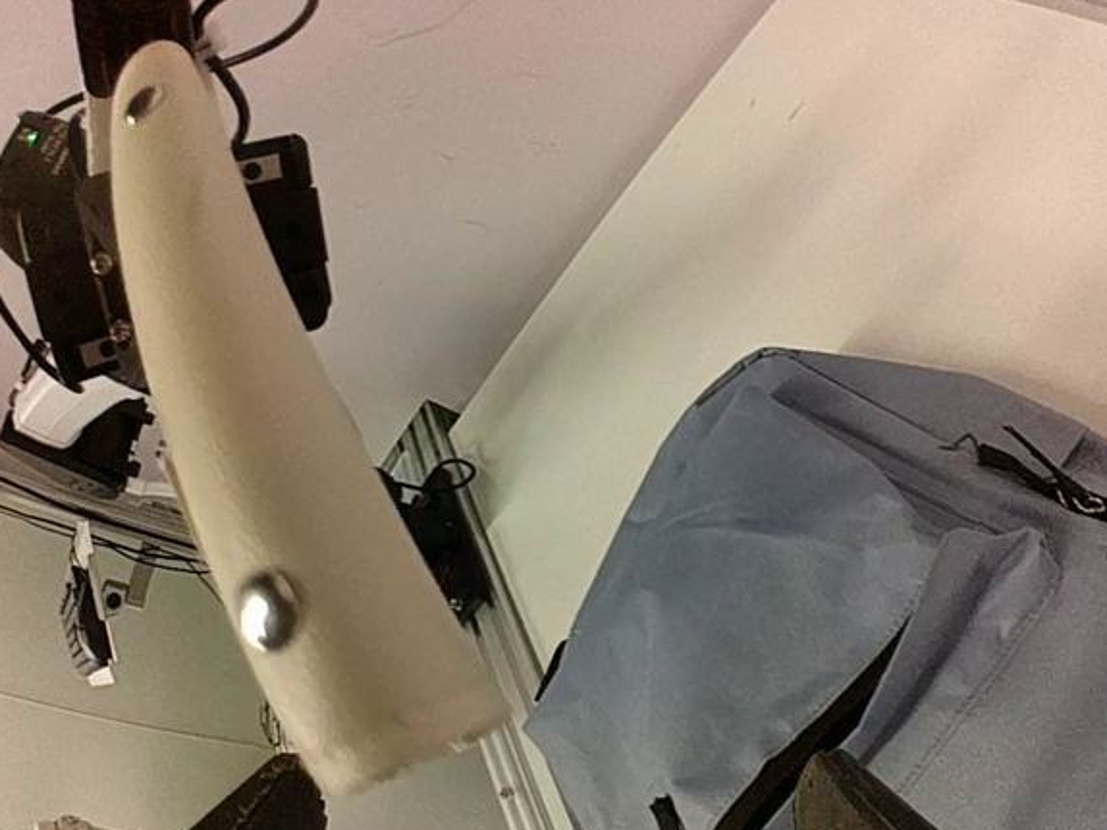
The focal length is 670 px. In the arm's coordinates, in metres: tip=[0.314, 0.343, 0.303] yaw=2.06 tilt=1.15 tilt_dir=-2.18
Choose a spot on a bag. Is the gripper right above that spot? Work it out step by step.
Bag: pixel (876, 572)
Where the gripper would land: (930, 751)
Gap right in the image ≈ -0.005 m
Gap up in the image ≈ 0.073 m
Image right, in the arm's axes = (cos(yaw), sin(yaw)) = (cos(2.06), sin(2.06)) = (-0.470, 0.883)
Image up, in the arm's axes = (-sin(yaw), cos(yaw)) = (-0.883, -0.470)
Move = gap right × image right + gap up × image up = -0.005 × (-0.470, 0.883) + 0.073 × (-0.883, -0.470) = (-0.062, -0.039) m
Goal = tip + move = (0.314, 0.343) + (-0.062, -0.039) = (0.252, 0.304) m
Length of the move = √((-0.062)² + (-0.039)²) = 0.073 m
Lined up (within 0.02 m)? 0.073 ≥ 0.02, so no
